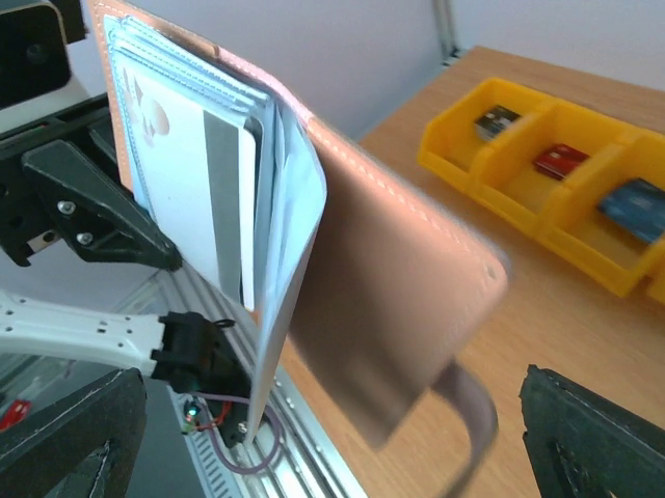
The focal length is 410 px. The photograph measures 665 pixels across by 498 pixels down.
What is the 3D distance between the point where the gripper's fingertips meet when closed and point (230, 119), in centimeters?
7.5

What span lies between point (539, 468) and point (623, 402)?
43.0 cm

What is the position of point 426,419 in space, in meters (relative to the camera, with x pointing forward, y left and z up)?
(0.475, -0.113, -0.203)

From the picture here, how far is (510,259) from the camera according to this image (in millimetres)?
551

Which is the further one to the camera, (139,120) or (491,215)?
(491,215)

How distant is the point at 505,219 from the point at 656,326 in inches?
8.10

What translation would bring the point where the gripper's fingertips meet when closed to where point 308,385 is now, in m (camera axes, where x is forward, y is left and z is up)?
(0.463, 0.030, -0.157)

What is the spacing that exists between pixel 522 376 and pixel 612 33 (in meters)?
0.540

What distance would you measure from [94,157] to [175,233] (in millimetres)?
77

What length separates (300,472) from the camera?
0.496 metres

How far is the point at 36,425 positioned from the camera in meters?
0.065

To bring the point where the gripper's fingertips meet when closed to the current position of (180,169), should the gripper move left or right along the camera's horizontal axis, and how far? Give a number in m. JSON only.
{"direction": "left", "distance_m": 0.051}

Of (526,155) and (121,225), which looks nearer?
(121,225)

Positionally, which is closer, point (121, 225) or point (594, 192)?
point (121, 225)

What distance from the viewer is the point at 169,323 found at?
1.675 ft

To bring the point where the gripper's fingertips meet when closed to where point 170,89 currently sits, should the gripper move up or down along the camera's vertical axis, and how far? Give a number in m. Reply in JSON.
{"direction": "up", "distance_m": 0.080}

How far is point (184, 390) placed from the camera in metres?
0.522

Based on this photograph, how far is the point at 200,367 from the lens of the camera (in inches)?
19.65

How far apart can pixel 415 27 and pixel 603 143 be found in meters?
0.464

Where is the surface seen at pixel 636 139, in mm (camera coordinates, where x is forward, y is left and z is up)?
(490, -372, 129)

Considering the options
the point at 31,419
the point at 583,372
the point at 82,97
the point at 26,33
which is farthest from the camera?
the point at 583,372

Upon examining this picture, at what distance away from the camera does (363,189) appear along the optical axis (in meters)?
0.102

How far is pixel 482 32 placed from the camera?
0.824m

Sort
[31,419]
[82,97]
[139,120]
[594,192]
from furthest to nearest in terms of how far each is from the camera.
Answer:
[594,192] → [82,97] → [139,120] → [31,419]

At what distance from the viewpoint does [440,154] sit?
680mm

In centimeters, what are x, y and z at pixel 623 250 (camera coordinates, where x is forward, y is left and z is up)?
(49.5, -36.1, -0.6)

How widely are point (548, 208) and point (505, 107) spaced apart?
0.798ft
